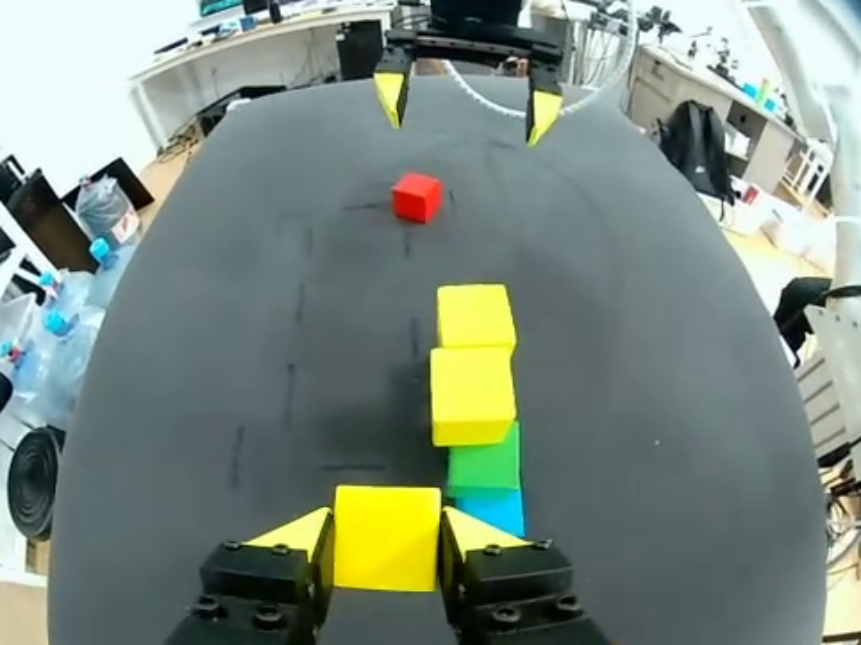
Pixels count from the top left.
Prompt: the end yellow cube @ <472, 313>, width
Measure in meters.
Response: 0.031 meters

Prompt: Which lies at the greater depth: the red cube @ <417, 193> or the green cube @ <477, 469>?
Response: the red cube

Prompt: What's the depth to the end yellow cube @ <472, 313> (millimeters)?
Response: 150 millimeters

